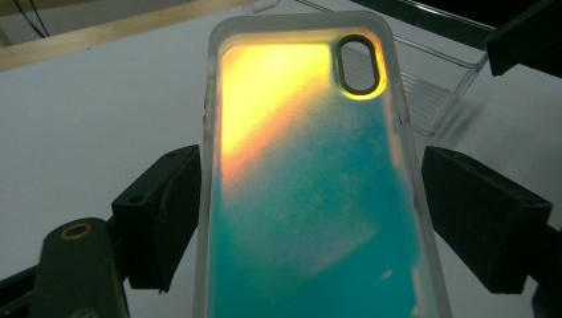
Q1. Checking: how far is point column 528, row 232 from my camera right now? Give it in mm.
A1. 66 mm.

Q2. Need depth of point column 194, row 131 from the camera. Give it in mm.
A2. 247 mm.

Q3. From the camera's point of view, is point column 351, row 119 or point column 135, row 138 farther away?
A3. Point column 135, row 138.

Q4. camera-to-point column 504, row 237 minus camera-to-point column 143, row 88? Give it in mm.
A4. -215 mm.

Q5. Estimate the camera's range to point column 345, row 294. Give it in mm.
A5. 76 mm.

